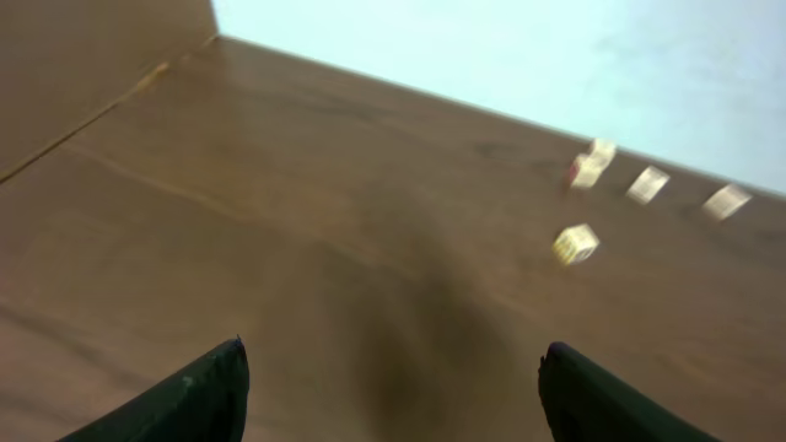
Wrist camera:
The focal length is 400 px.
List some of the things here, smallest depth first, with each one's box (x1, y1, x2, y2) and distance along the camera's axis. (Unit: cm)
small white cube: [553, 223, 599, 265], 45.8 cm
small white cube: [704, 184, 752, 220], 53.3 cm
small white cube: [570, 153, 604, 188], 54.4 cm
small white cube: [628, 167, 671, 204], 54.6 cm
small white cube: [590, 139, 617, 169], 56.8 cm

